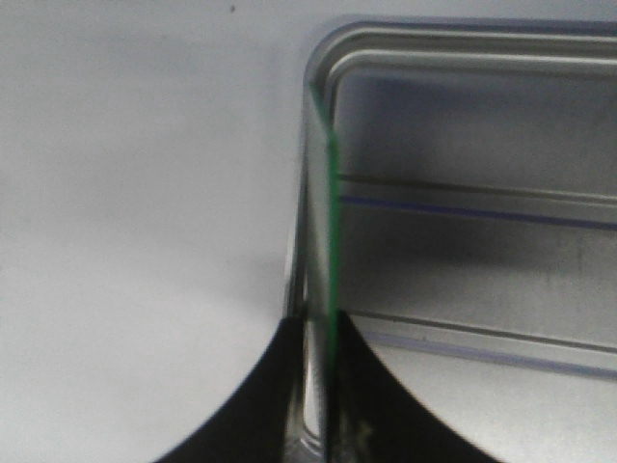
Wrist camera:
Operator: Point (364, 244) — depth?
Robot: around 15.5 cm
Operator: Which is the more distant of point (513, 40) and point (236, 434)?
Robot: point (513, 40)
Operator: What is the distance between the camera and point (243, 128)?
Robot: around 16.5 cm
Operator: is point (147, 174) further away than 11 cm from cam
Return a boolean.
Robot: true
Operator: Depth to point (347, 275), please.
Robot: around 15.6 cm
